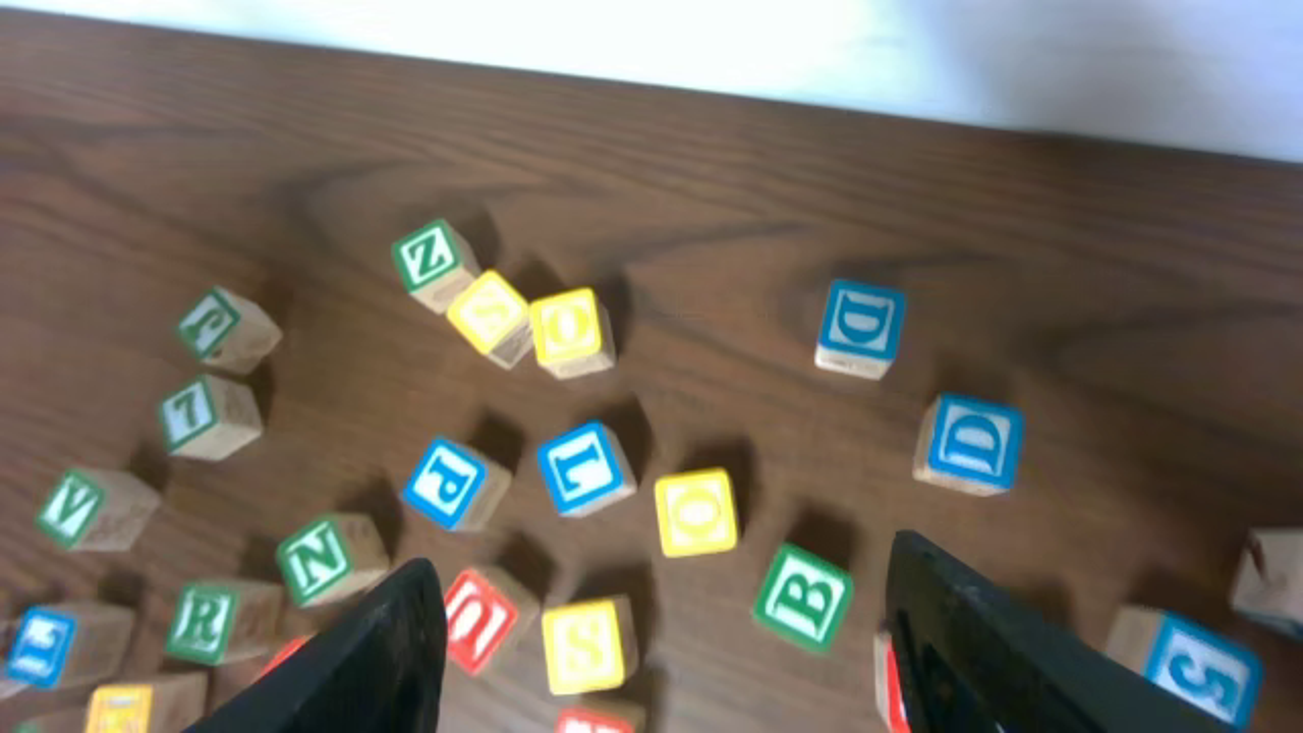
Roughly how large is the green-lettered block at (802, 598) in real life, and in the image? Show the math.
Real size ≈ 3.0 cm
Endpoints: (766, 581), (844, 617)
Apparent size = √((844 - 766)² + (617 - 581)²) = 86 px
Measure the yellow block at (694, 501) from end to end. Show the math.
Real size ≈ 3.1 cm
Endpoints: (691, 473), (701, 552)
Apparent size = √((701 - 691)² + (552 - 473)²) = 80 px
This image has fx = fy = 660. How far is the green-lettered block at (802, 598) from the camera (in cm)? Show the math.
Depth = focal length · real size / apparent size = 660 · 3.0 / 86 = 23.0 cm
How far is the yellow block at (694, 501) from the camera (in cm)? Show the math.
Depth = focal length · real size / apparent size = 660 · 3.1 / 80 = 25.6 cm
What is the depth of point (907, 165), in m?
0.313
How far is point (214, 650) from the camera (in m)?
0.284
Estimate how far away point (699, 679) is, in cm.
27.2
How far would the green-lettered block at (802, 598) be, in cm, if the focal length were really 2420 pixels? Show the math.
Depth = focal length · real size / apparent size = 2420 · 3.0 / 86 = 84.4 cm
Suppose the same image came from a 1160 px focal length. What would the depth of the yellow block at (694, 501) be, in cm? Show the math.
Depth = focal length · real size / apparent size = 1160 · 3.1 / 80 = 45.0 cm
